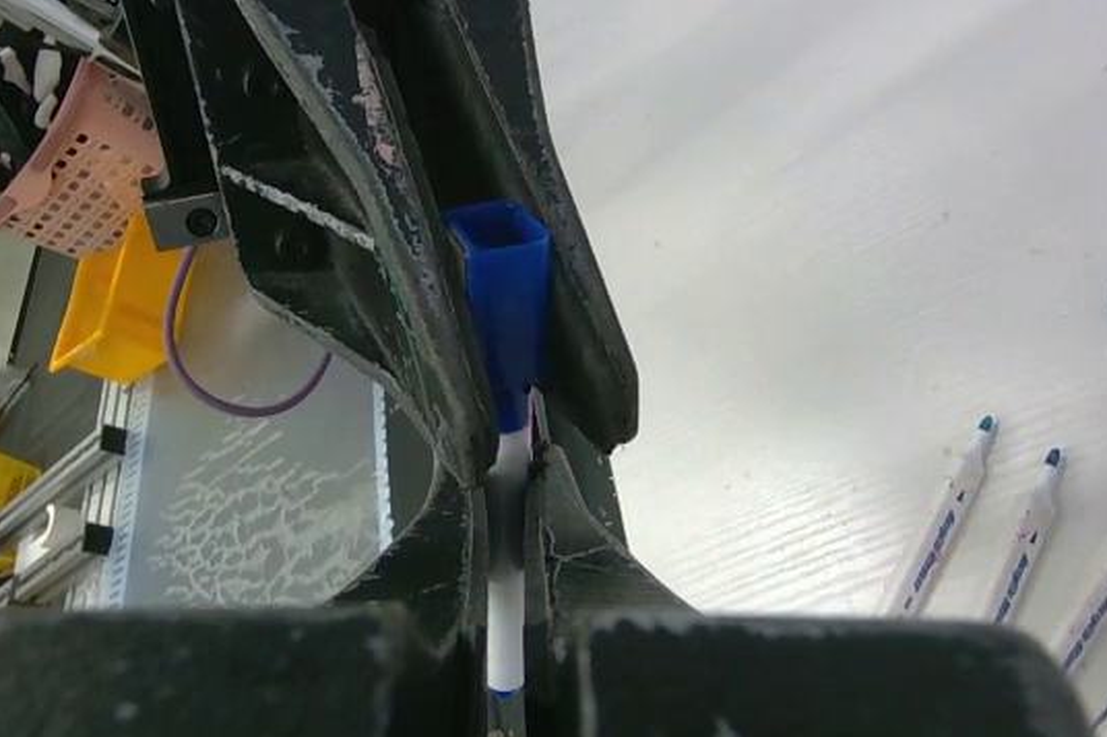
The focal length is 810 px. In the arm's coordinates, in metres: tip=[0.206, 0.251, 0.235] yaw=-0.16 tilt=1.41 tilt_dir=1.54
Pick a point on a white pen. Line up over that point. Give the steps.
White pen: pixel (915, 577)
Where the gripper would land: (512, 454)
Gap right in the image ≈ 0.014 m
Gap up in the image ≈ 0.013 m, after correcting for the viewing angle (in raw pixels, the point is below the landing spot)
Image right, in the arm's axes = (cos(yaw), sin(yaw)) = (cos(-0.16), sin(-0.16)) = (0.987, -0.159)
Image up, in the arm's axes = (-sin(yaw), cos(yaw)) = (0.159, 0.987)
Move = gap right × image right + gap up × image up = 0.014 × (0.987, -0.159) + 0.013 × (0.159, 0.987) = (0.016, 0.011) m
Target = tip + move = (0.206, 0.251) + (0.016, 0.011) = (0.222, 0.262) m
Distance to move = √(0.016² + 0.011²) = 0.019 m
Lined up already (within 0.02 m)? 0.019 < 0.02, so yes
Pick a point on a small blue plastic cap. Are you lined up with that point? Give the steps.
Small blue plastic cap: pixel (502, 238)
Where the gripper would land: (512, 454)
Gap right in the image ≈ 0.030 m
Gap up in the image ≈ 0.013 m
Image right, in the arm's axes = (cos(yaw), sin(yaw)) = (cos(-0.16), sin(-0.16)) = (0.987, -0.159)
Image up, in the arm's axes = (-sin(yaw), cos(yaw)) = (0.159, 0.987)
Move = gap right × image right + gap up × image up = 0.030 × (0.987, -0.159) + 0.013 × (0.159, 0.987) = (0.032, 0.008) m
Target = tip + move = (0.206, 0.251) + (0.032, 0.008) = (0.238, 0.259) m
Distance to move = √(0.032² + 0.008²) = 0.033 m
Lined up (within 0.02 m)? 0.033 ≥ 0.02, so no
